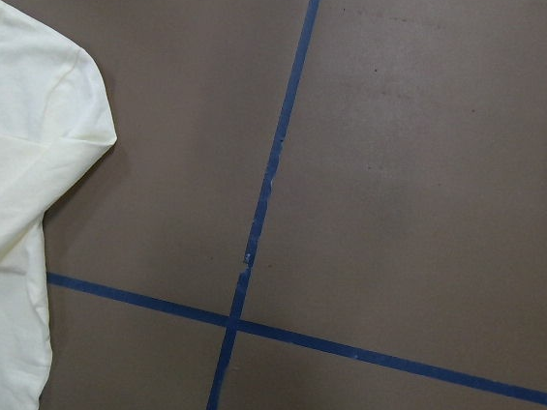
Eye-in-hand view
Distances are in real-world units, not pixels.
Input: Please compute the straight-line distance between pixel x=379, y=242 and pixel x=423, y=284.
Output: 2.1 in
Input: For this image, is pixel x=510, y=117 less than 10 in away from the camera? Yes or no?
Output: No
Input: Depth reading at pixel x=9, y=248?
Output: 16.4 in
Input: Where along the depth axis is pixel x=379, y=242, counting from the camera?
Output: 16.0 in
